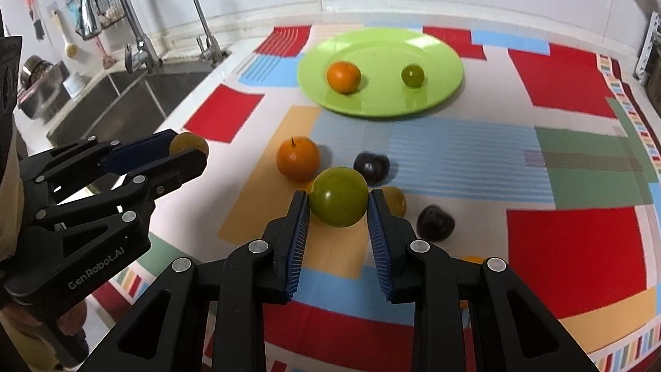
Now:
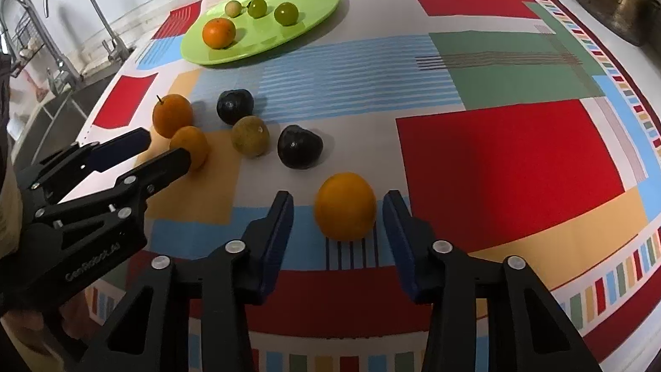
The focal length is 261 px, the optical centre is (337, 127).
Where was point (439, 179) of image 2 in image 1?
[529, 266]
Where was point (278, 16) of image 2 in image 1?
[405, 76]
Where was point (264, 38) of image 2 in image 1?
[389, 96]
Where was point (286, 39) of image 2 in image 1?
[418, 108]
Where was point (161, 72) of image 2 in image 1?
[268, 95]
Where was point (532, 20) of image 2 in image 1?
[611, 121]
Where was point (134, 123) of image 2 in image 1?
[237, 143]
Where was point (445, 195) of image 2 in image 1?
[531, 278]
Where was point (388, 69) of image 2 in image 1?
[502, 160]
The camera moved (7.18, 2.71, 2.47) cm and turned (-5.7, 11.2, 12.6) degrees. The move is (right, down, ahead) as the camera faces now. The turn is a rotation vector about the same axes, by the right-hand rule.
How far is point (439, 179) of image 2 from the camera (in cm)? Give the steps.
In image 1: (529, 266)
Lens distortion: too large to triangulate
Depth by eye ≈ 14.8 cm
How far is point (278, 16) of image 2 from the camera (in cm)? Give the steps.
In image 1: (405, 76)
Lens distortion: too large to triangulate
Depth by eye ≈ 27.3 cm
